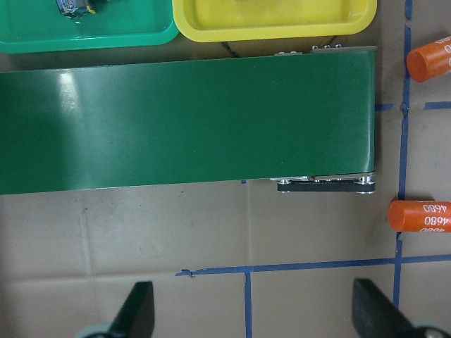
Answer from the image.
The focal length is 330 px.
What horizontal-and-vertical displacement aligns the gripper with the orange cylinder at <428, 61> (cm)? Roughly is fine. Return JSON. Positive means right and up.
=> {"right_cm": 25, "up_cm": 18}
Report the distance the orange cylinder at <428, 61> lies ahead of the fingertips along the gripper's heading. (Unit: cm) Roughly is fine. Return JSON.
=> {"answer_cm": 29}
